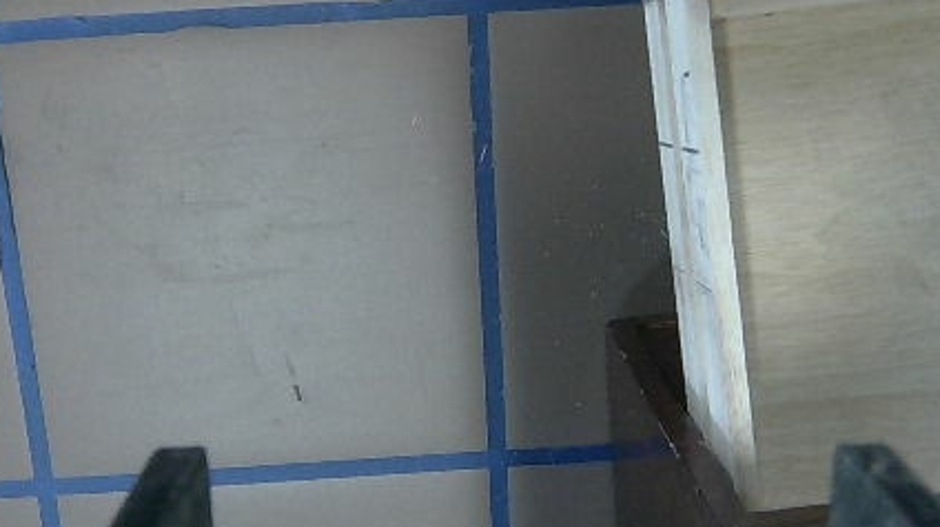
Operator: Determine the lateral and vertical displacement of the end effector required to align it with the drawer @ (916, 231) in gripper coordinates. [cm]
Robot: right: 16.5 centimeters; down: 2.2 centimeters
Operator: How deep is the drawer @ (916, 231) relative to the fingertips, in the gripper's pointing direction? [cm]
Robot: 24.6 centimeters
